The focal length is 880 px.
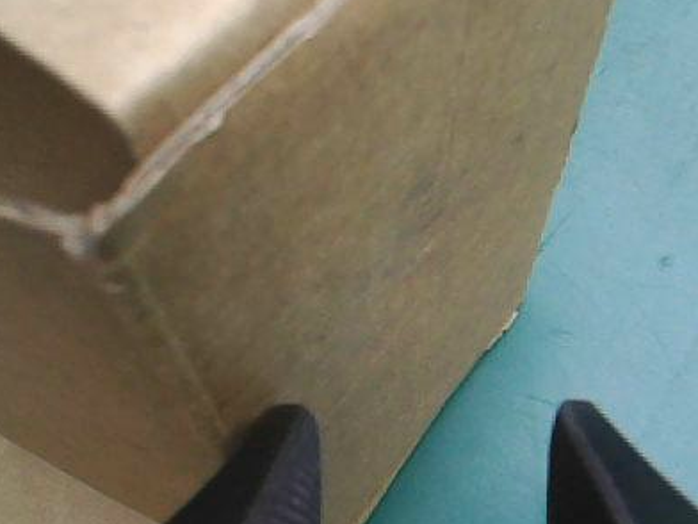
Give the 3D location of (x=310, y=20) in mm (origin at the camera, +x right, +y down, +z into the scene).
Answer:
(-3, -21, 75)

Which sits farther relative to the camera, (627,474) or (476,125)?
(476,125)

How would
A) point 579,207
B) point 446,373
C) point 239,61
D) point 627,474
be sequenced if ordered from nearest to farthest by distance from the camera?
point 239,61, point 627,474, point 446,373, point 579,207

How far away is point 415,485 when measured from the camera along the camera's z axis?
24.5cm

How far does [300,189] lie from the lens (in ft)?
0.299

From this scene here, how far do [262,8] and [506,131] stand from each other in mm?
72

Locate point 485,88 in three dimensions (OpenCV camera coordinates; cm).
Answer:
(1.8, -2.3, 11.7)

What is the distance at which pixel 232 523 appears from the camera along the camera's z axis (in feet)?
0.291

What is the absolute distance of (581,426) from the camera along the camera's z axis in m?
0.107

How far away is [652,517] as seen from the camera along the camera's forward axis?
86 millimetres

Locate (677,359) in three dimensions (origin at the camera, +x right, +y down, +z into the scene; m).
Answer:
(0.093, 0.028, 0.246)

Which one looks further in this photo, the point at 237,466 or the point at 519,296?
the point at 519,296

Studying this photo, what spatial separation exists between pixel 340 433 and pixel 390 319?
0.093ft

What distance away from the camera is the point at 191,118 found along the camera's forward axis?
0.234 feet

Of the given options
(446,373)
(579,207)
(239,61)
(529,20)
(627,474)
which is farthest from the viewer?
(579,207)

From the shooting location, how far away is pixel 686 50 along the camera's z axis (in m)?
0.274

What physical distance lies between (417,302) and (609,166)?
0.138 m

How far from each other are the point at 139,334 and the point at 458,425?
0.572 ft

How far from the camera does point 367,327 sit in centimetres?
13.6

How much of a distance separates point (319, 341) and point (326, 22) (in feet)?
0.180

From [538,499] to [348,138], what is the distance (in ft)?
0.573

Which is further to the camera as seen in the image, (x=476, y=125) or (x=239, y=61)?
(x=476, y=125)

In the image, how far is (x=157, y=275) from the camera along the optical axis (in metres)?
0.080
